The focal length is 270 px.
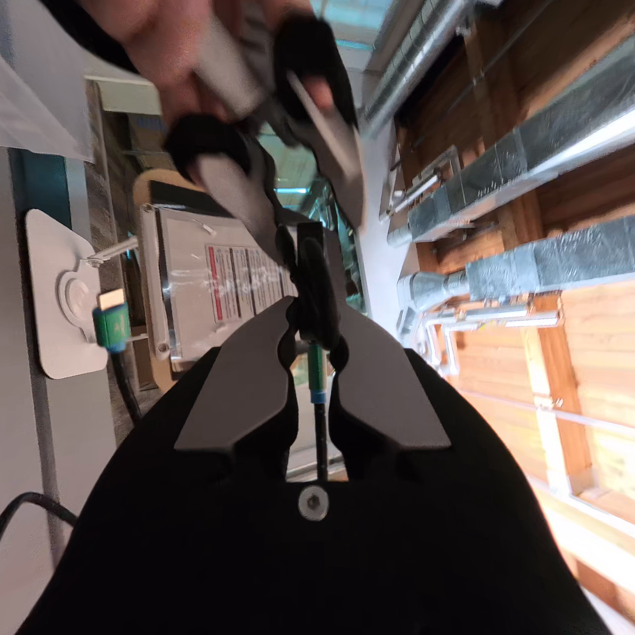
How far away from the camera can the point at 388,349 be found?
94mm

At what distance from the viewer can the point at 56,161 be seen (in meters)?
0.413

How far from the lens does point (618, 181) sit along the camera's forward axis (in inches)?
69.14

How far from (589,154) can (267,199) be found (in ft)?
6.961

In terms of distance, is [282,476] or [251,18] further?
[282,476]

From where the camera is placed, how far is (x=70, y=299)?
382 millimetres

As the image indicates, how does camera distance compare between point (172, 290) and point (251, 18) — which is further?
point (172, 290)

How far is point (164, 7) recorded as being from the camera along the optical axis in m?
0.113

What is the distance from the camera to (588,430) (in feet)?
6.892

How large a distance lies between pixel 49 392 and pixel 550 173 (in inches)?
93.42

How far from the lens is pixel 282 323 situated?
0.351ft

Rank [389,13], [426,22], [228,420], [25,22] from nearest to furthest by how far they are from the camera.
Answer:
[228,420] → [25,22] → [426,22] → [389,13]

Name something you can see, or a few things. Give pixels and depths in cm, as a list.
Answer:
- printed sheet [237, 278]: 43.8 cm

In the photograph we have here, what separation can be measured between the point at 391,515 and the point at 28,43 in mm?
610

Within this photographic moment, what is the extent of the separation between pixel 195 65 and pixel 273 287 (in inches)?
13.53

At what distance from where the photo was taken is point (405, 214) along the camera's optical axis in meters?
3.264

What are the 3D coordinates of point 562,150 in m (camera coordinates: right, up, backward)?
(1.316, 0.898, -1.431)

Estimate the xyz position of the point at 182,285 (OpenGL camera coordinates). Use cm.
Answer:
(-19.5, 4.6, -38.4)
